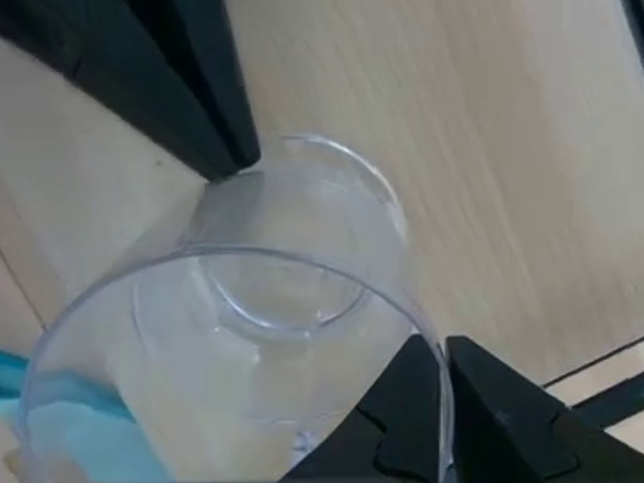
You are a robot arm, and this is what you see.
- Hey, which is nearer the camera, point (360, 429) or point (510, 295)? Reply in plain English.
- Pretty sure it's point (360, 429).
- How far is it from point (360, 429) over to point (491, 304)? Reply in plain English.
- It comes to 134 mm.
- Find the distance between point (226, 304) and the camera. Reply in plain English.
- 169 mm from the camera.
